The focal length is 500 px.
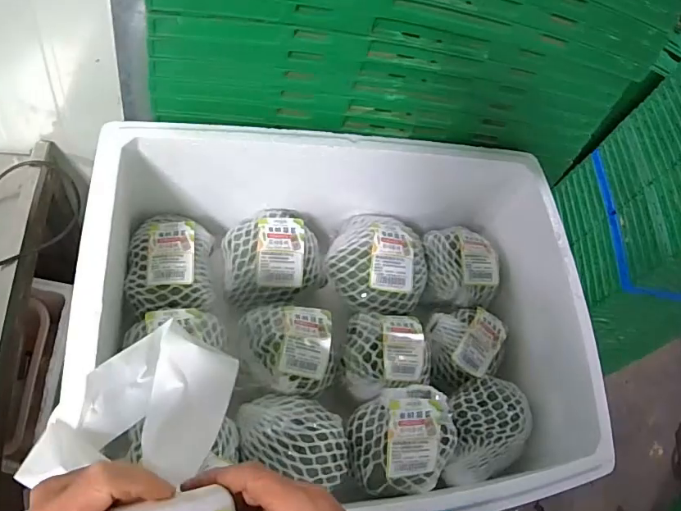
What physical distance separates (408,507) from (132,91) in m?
0.54

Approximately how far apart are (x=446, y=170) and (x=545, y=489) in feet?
1.32

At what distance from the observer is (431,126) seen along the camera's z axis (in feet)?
2.02

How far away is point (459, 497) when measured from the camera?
1.310ft

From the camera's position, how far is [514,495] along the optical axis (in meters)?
0.42

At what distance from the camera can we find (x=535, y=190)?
0.62 metres

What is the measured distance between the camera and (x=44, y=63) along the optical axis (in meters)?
0.50

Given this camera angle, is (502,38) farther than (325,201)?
No

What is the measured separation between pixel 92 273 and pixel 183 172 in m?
0.19

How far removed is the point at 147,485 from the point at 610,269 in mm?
1147

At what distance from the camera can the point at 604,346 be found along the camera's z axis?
1308 mm

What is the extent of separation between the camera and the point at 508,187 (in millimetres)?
655

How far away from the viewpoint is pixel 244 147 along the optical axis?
539mm

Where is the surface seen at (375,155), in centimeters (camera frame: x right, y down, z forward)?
(4.4, -11.8, 59.4)

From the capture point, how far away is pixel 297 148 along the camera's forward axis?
556mm

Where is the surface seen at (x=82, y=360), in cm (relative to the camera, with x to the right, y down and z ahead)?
(-20.4, 9.1, 36.5)

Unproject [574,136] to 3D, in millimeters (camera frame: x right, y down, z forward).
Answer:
(340, -152, 646)

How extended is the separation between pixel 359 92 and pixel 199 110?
18.6 centimetres

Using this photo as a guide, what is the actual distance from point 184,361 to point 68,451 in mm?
115
